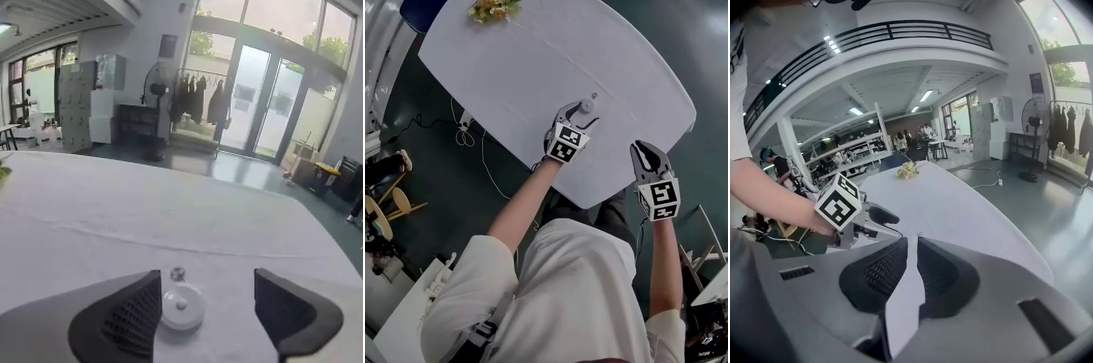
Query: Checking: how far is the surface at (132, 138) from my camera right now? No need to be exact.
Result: 3.4 m
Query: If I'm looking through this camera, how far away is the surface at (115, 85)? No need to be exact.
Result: 2.9 m
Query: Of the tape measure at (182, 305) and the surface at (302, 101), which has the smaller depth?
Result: The tape measure at (182, 305)
